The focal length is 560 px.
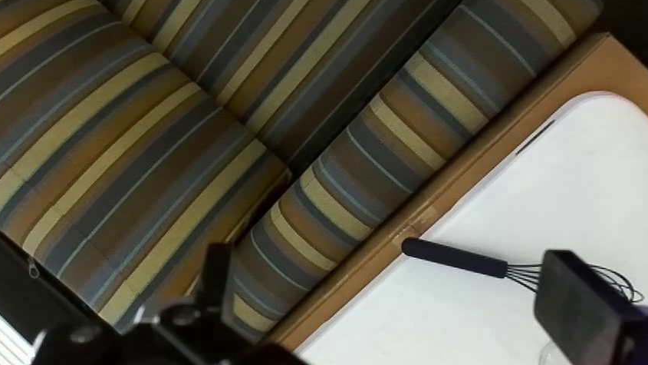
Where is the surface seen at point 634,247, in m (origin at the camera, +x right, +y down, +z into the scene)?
(0.359, 0.076, 0.677)

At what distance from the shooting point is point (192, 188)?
823mm

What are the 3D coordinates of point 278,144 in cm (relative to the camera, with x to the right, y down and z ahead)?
(-8.1, -6.6, 98.9)

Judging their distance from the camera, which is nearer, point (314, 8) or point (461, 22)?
point (461, 22)

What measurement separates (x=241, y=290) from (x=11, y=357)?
26.99 inches

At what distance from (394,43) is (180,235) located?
1.505ft

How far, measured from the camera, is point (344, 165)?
767 mm

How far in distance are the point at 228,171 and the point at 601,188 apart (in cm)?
50.6

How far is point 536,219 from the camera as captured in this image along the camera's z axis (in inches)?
27.05

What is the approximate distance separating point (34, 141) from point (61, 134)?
37mm

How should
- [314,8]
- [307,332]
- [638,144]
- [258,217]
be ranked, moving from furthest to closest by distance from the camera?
1. [314,8]
2. [258,217]
3. [307,332]
4. [638,144]

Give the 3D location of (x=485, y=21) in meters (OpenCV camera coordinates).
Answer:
(0.193, -0.192, 0.697)

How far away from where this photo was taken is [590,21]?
689 mm

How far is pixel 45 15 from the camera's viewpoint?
2.788ft

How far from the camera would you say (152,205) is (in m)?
0.786

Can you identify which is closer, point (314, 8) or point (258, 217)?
point (258, 217)

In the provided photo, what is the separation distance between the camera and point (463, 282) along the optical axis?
28.29 inches

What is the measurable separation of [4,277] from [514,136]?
1.039m

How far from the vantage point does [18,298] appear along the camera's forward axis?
1150 millimetres

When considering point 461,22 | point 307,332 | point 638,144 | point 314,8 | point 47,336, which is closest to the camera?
point 47,336

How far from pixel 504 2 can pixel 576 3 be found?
0.265 feet

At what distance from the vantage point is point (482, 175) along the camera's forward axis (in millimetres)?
704

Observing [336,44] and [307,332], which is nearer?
[307,332]
